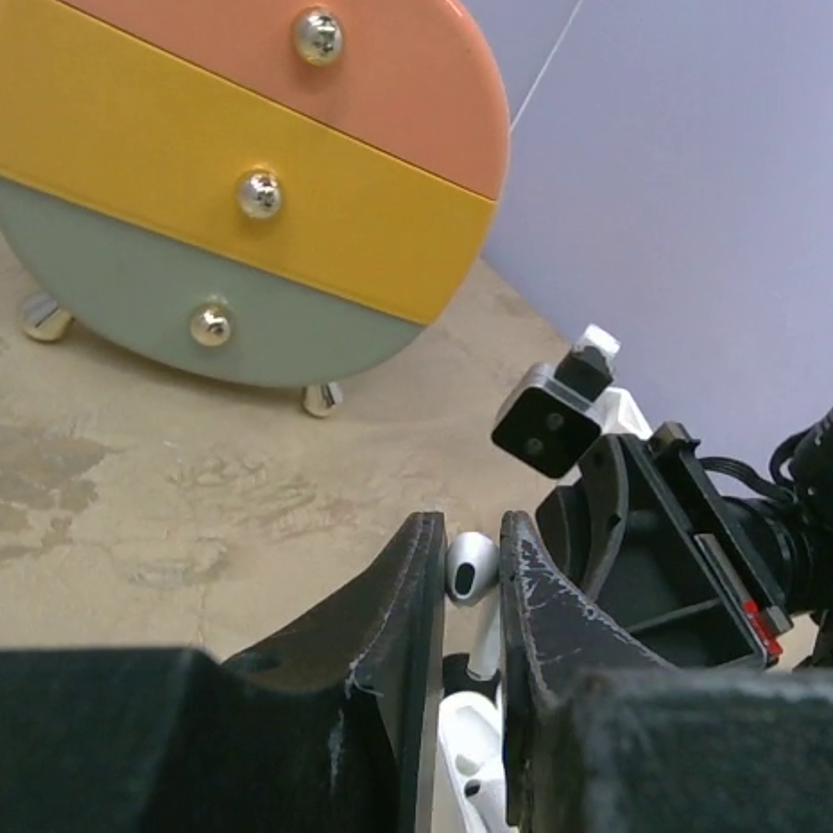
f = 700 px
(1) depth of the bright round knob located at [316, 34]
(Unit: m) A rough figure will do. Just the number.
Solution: 0.28
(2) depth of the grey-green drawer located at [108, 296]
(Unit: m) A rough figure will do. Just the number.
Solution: 0.34
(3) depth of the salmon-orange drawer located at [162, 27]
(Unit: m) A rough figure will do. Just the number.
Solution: 0.28
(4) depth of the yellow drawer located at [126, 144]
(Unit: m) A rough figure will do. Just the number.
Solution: 0.30
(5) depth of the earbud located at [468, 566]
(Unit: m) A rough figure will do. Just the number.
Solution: 0.14
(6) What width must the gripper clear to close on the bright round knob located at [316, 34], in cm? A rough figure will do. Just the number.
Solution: 2
